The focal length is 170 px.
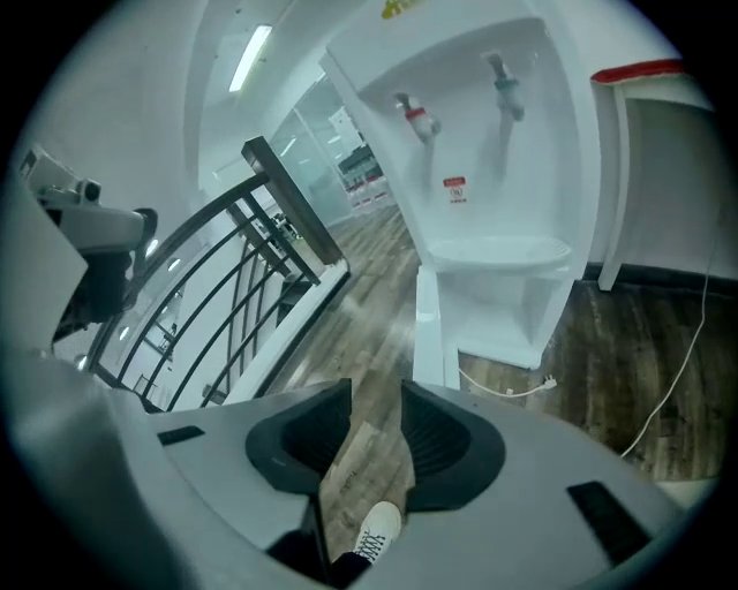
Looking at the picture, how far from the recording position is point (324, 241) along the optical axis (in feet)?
4.519

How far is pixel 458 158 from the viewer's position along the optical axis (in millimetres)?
191

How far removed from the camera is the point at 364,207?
2.869 m

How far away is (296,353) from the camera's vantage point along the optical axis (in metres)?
1.080

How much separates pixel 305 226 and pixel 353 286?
0.609 metres

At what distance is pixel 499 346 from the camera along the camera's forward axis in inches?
19.31

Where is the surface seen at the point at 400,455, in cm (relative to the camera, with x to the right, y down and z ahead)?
(8.3, 50.3, 43.6)

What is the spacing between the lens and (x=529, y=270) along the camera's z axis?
202 mm

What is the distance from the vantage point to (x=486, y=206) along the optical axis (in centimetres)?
22.3

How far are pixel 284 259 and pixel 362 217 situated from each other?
2.076 metres

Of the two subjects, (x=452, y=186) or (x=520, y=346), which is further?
(x=520, y=346)

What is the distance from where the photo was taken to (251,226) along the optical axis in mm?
2050

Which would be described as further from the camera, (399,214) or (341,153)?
(341,153)

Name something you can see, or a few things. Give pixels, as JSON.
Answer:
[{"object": "white door", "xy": [429, 335]}, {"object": "white water dispenser", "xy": [507, 151]}, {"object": "white cable", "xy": [680, 371]}]

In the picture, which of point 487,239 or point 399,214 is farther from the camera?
point 399,214

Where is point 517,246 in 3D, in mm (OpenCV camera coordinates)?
(222, -80, 220)

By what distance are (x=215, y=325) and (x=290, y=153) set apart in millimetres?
3499

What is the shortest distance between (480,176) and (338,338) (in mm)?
961
